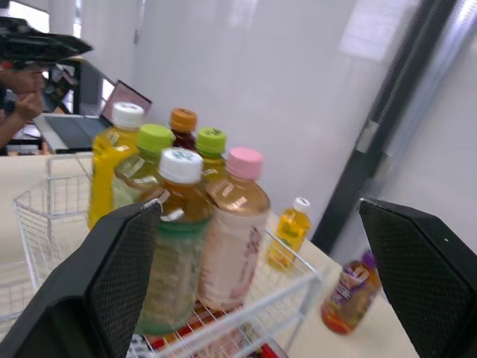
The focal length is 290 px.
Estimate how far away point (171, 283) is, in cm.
24.3
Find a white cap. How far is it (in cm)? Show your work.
Pixel: (181, 164)
Edge pixels: (160, 162), (202, 169)
Span in the image = sqrt((202 - 160)^2 + (169 - 162)^2) = 43 px
True span: about 3.2 cm
Distance from the camera = focal length * true span / span in the image = 290 * 3.2 / 43 = 21.6 cm
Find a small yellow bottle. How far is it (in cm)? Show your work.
Pixel: (115, 143)
Edge pixels: (88, 209), (133, 105)
Span in the image = sqrt((133 - 88)^2 + (209 - 105)^2) = 113 px
True span: about 13.1 cm
Distance from the camera = focal length * true span / span in the image = 290 * 13.1 / 113 = 33.6 cm
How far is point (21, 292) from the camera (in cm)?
40.3
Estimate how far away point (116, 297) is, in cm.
6.6
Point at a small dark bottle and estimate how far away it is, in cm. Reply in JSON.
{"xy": [182, 118], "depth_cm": 31.9}
